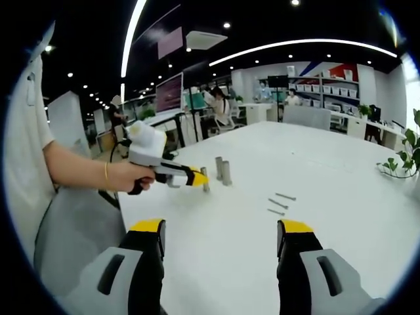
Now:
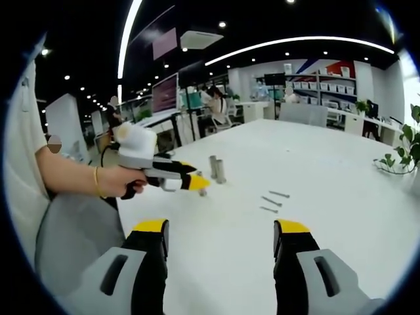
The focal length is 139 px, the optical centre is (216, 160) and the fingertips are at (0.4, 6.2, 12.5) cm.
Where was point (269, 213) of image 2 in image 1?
[275, 215]
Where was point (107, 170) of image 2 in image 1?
[117, 166]
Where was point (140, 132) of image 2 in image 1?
[150, 130]
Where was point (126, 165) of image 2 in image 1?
[136, 162]
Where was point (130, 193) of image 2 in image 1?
[138, 189]
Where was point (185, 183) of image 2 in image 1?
[189, 181]
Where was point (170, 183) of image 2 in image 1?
[178, 179]
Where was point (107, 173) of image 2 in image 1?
[118, 169]
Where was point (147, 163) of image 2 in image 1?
[156, 161]
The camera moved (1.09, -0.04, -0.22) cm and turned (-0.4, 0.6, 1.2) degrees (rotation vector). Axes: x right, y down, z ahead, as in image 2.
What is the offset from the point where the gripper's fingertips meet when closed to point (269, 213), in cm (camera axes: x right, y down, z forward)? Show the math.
Same point in image 1: (275, 215)
Lens distortion: too large to triangulate
Depth by eye ≈ 25.3 cm
Right of the camera ≈ 10.6 cm
Down from the camera ≈ 10.7 cm
From the fingertips = (right, down, depth) − fingertips = (10.6, 10.7, 25.3) − (0.4, 6.2, 12.5) = (10.2, 4.5, 12.8) cm
Would the fingertips close on that exact spot? no
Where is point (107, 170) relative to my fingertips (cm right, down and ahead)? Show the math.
Same point in image 1: (117, 166)
Lens distortion: too large to triangulate
Depth by eye ≈ 18.1 cm
Right of the camera ≈ -18.3 cm
Down from the camera ≈ 1.7 cm
From the fingertips = (right, down, depth) − fingertips = (-18.3, 1.7, 18.1) − (0.4, 6.2, 12.5) = (-18.7, -4.5, 5.6) cm
Would the fingertips close on that exact spot? no
